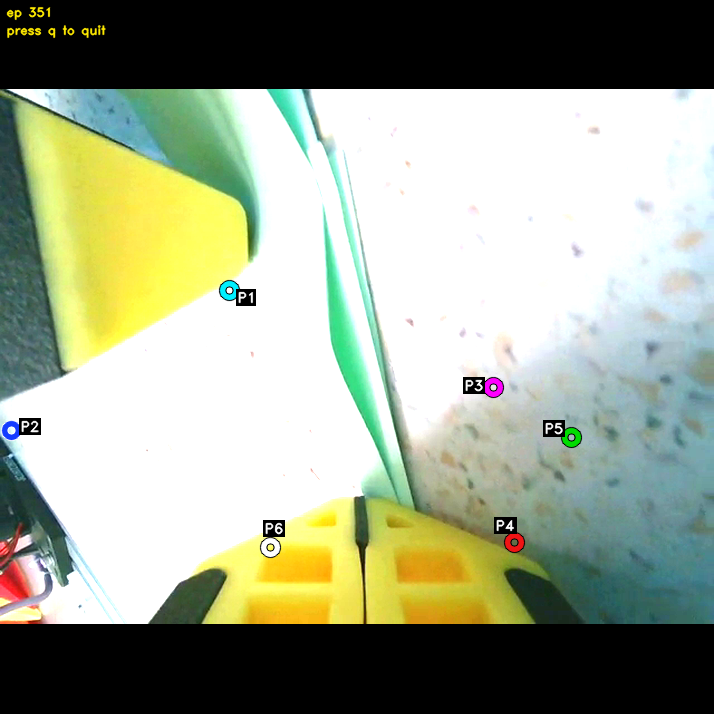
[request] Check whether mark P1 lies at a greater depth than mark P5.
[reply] Yes
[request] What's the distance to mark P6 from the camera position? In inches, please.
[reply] 2.7 in
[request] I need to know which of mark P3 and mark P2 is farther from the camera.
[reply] Mark P2
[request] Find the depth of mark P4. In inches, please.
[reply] 2.8 in
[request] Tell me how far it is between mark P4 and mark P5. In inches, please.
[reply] 0.9 in
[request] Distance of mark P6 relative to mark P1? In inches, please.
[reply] 2.4 in
